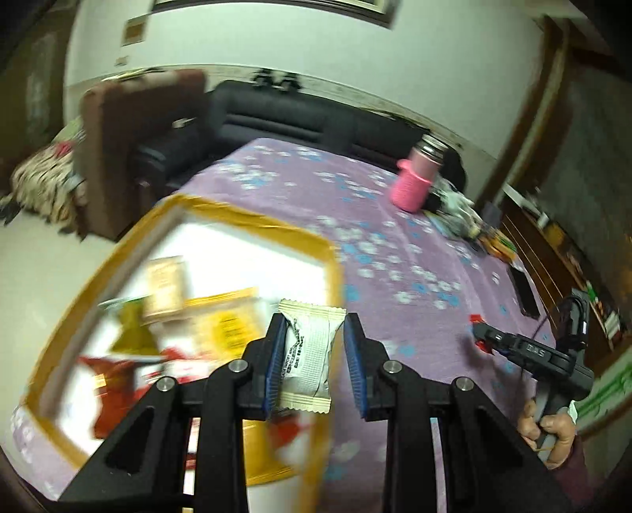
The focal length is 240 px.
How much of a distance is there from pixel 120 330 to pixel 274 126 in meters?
1.41

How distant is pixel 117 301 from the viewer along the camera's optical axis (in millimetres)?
165

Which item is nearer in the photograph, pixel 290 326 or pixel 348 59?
pixel 290 326

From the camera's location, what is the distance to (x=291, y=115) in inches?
48.96

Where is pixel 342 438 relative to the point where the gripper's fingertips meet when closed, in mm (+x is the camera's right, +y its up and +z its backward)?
(25, -121, -38)

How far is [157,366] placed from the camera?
6.37 inches

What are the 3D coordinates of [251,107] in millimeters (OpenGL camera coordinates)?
(-372, 920, -1215)

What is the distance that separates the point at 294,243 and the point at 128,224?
1391 millimetres

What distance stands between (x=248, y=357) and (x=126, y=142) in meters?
1.34

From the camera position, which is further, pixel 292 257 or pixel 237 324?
pixel 292 257

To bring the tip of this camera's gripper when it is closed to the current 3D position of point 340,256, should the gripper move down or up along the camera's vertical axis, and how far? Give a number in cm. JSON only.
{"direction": "up", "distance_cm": 4.0}

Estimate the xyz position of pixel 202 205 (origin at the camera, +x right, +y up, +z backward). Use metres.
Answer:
(-0.143, 0.071, -0.283)

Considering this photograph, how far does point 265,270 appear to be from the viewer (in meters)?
0.28

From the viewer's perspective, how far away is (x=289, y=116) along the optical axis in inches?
49.12

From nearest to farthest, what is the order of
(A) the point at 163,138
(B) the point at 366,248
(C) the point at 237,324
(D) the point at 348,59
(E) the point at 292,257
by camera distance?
(C) the point at 237,324 < (E) the point at 292,257 < (B) the point at 366,248 < (A) the point at 163,138 < (D) the point at 348,59

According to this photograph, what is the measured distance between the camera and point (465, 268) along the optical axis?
42.7 cm

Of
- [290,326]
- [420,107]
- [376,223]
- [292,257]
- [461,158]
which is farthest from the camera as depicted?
[461,158]

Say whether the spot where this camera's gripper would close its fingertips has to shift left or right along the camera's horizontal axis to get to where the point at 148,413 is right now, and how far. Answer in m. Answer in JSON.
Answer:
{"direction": "left", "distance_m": 0.051}

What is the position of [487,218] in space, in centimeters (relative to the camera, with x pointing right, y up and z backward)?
(42.3, 10.3, -47.5)

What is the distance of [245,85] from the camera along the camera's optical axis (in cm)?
120.3

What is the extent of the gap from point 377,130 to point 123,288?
150.3cm

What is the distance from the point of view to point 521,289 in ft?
1.39

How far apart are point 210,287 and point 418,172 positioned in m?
0.46

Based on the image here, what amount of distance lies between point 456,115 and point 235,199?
5.818ft

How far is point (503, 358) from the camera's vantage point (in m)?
0.28

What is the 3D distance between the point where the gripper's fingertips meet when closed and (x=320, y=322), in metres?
0.006

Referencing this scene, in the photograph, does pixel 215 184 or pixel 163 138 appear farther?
pixel 163 138
